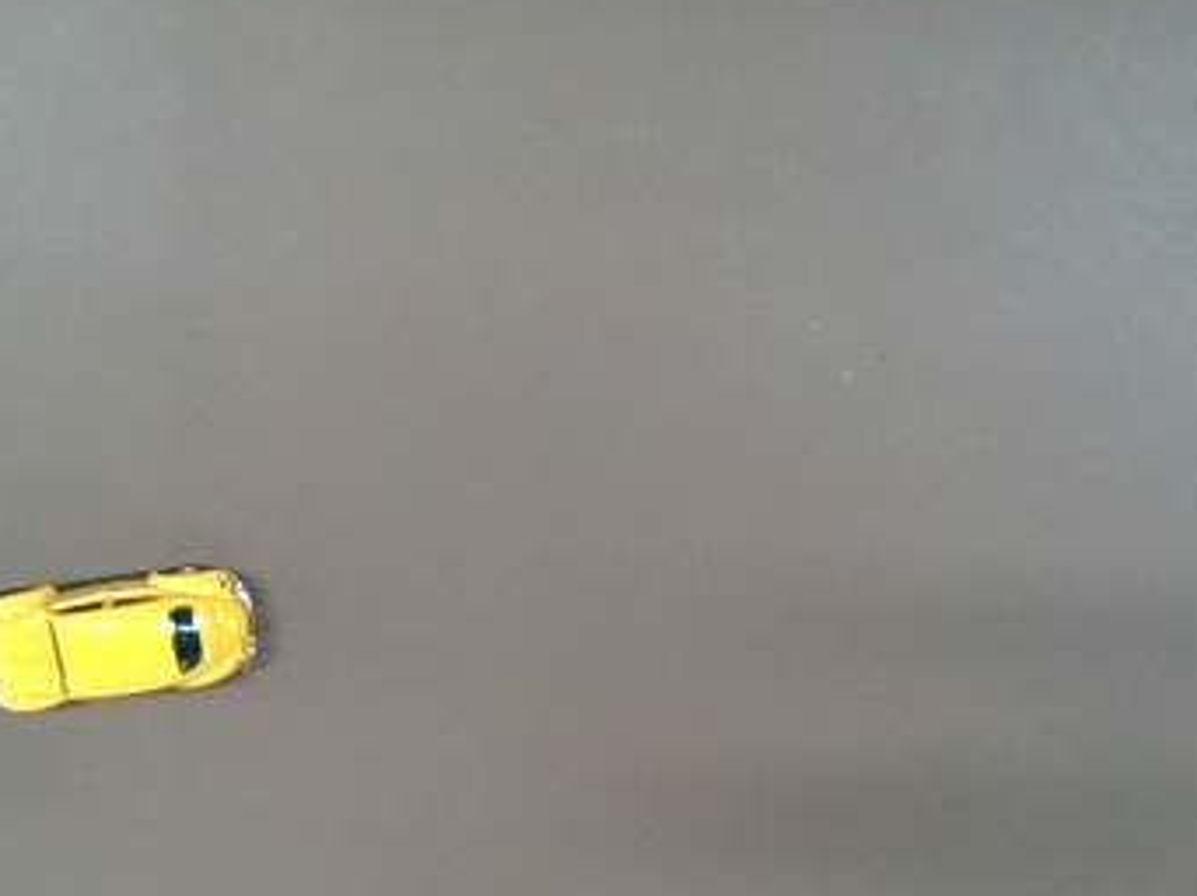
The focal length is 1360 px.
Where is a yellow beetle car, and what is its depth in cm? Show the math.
Location: (180, 628)
Opposite edges: (108, 583), (125, 694)
Apparent size = sqrt((125 - 108)^2 + (694 - 583)^2) = 112 px
Physical size ≈ 4.3 cm
Distance from the camera = focal length * physical size / apparent size = 1360 * 4.3 / 112 = 52.2 cm
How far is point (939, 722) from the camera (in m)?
0.552
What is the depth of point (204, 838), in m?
0.561
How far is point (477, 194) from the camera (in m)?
0.506
